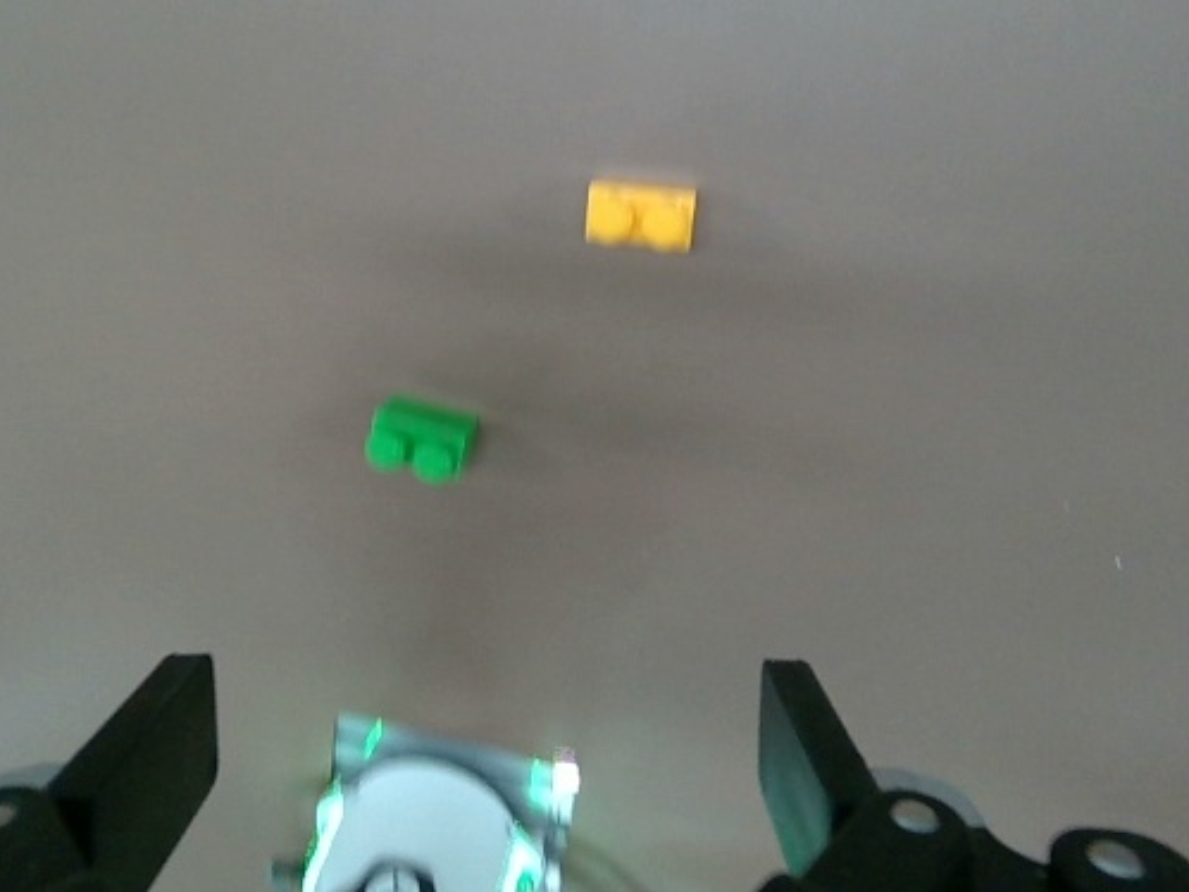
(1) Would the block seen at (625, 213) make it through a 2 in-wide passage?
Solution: Yep.
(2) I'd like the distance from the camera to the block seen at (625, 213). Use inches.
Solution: 20.8
